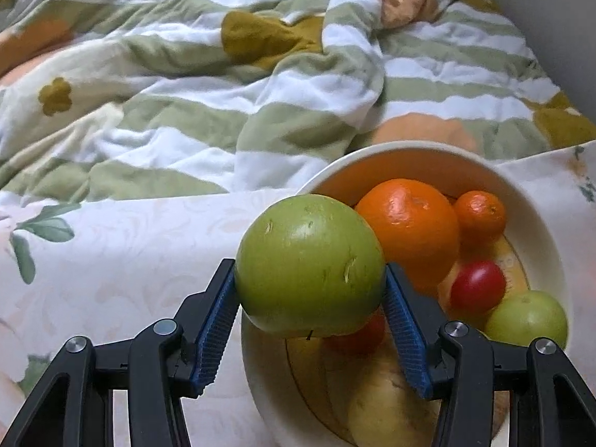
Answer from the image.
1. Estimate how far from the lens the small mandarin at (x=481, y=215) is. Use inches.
6.4 inches.
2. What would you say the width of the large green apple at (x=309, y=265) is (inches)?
2.0 inches.
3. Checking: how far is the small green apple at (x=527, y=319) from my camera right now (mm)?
122 millimeters.
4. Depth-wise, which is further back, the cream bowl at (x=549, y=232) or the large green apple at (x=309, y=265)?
The cream bowl.
